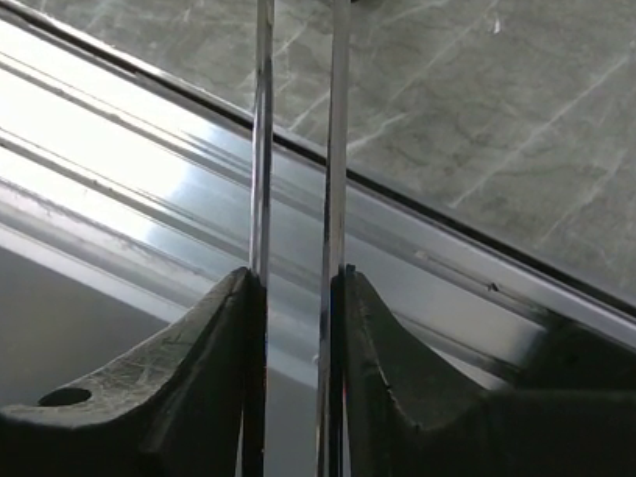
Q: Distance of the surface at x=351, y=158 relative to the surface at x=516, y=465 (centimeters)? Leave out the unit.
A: 22.5
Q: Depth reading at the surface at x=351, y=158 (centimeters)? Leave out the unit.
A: 25.2
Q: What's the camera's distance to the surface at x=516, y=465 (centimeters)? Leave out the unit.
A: 3.2
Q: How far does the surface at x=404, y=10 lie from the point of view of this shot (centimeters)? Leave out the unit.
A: 23.8
